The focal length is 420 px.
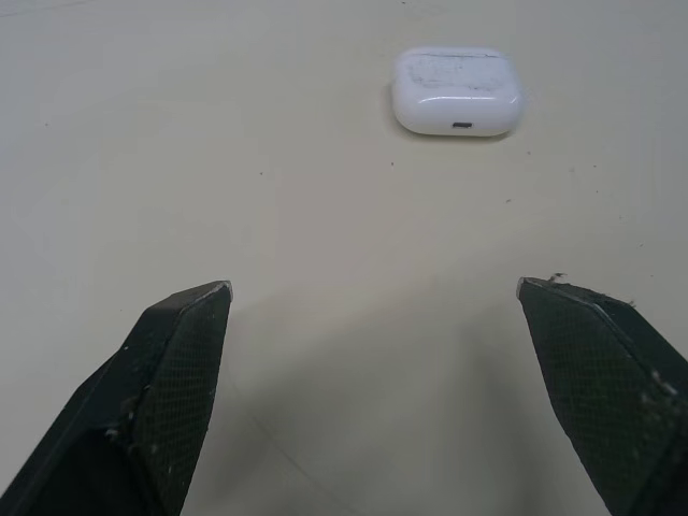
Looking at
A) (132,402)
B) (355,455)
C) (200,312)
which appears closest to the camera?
(132,402)

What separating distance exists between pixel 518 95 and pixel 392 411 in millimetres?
127

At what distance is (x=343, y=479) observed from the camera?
0.103 meters

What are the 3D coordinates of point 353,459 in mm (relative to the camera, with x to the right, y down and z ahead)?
(2, 50, 106)

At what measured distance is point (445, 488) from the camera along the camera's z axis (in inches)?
3.98

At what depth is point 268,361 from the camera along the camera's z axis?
11.7 cm

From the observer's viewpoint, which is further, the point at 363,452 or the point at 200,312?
the point at 363,452

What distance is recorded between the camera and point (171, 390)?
0.067 metres

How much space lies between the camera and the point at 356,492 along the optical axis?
0.333 ft

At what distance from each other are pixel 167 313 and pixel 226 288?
0.96 inches

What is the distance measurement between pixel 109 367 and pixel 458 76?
0.154 metres

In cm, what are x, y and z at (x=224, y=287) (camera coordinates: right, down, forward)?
(-2.8, 0.6, 9.6)

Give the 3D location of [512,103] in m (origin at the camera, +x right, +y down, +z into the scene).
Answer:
(0.063, -0.060, 0.160)

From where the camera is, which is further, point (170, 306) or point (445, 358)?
point (445, 358)

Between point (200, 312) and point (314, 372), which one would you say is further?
point (314, 372)

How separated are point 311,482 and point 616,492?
0.065 meters

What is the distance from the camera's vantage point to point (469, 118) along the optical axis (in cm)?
16.2

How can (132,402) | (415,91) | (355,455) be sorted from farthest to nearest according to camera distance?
(415,91)
(355,455)
(132,402)

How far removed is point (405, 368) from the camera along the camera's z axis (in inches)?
4.66

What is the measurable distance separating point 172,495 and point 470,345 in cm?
8.4

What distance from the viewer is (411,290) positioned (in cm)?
13.1

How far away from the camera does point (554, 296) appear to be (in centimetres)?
8.3
